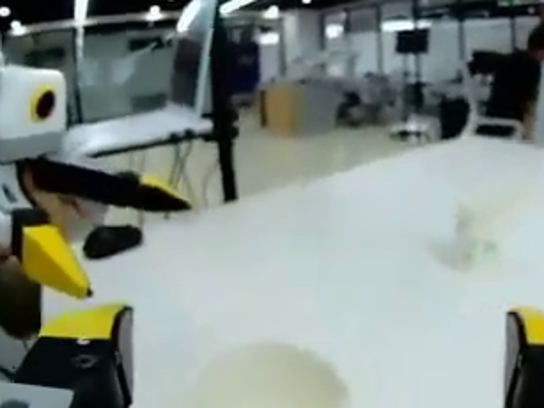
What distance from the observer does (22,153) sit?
8.90 inches

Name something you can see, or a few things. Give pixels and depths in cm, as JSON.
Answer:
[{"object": "cup", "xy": [481, 231], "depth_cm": 36.7}, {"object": "laptop", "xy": [194, 66], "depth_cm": 63.3}]

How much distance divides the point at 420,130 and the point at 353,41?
6.167ft

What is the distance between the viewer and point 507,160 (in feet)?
2.605

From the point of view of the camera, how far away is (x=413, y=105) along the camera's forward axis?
5351mm

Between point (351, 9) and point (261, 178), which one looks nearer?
point (261, 178)

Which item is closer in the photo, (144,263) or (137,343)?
(137,343)

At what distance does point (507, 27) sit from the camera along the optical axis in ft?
14.082

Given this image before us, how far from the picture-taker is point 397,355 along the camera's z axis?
291 millimetres

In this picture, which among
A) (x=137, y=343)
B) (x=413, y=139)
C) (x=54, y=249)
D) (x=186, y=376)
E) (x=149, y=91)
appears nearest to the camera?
(x=54, y=249)

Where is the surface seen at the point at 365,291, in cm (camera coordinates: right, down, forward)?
(9.9, 9.7, 39.3)

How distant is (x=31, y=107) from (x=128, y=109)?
6.590 m

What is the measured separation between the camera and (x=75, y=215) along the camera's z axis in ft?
0.999

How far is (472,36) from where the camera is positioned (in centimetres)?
473.2

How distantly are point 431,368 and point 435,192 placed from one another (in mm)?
451

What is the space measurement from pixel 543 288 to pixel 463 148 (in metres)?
0.729

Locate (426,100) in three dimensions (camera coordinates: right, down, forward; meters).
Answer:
(2.364, -1.560, 5.266)

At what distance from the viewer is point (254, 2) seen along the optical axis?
5509 mm
